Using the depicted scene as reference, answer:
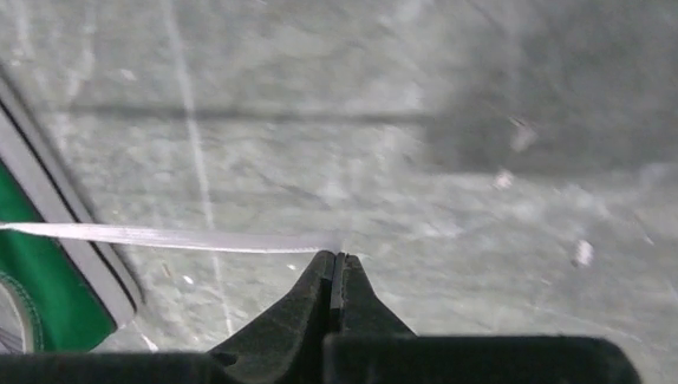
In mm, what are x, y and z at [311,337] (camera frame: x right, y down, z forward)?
(-5, 25, 87)

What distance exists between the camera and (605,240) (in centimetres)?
13.8

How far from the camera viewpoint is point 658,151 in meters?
0.117

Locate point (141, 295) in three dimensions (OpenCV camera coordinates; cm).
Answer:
(-13.7, 7.2, 35.9)

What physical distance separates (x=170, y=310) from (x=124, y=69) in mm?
183

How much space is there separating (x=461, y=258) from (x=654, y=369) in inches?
2.68

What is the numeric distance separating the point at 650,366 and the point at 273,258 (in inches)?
6.09

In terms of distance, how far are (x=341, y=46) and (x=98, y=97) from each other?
0.477ft

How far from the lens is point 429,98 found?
144mm

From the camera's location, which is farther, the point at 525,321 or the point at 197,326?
the point at 197,326

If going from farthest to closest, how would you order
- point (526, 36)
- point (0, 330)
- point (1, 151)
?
point (0, 330), point (1, 151), point (526, 36)

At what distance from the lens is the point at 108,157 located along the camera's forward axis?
272 millimetres

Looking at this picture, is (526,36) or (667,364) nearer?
(526,36)

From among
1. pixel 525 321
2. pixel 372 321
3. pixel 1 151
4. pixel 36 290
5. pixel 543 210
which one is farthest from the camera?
pixel 36 290

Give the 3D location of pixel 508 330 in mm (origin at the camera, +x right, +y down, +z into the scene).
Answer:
(60, 49, 179)

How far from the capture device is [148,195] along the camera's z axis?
270 mm

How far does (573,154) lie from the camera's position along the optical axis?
0.129 meters

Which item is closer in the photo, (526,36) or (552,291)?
(526,36)

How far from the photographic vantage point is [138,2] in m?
0.189

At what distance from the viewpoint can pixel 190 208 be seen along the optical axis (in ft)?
0.833

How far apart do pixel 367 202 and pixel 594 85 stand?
87mm

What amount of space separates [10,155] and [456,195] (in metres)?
0.259

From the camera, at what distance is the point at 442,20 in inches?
5.07
